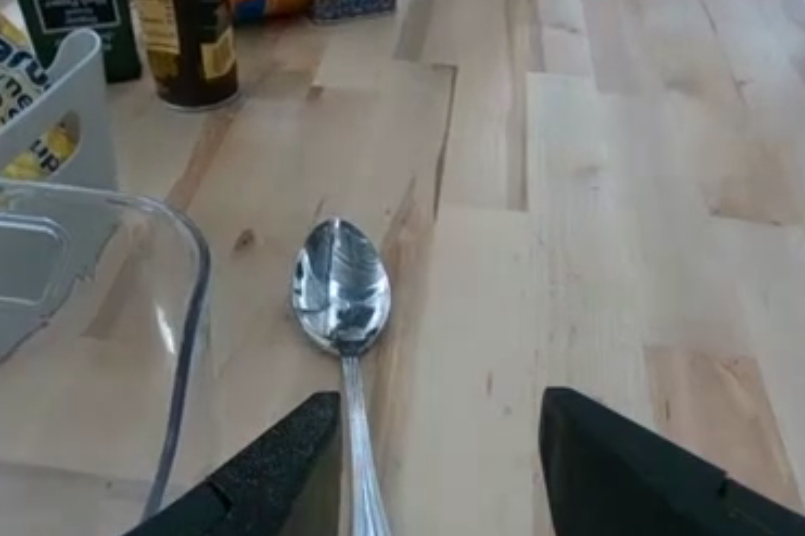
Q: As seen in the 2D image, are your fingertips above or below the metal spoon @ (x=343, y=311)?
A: below
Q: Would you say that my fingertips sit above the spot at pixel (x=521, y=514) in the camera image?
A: yes
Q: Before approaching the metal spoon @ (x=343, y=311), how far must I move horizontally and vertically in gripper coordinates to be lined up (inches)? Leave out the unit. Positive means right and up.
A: (-1.0, -1.6)
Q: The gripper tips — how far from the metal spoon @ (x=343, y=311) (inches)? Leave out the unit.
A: 6.3
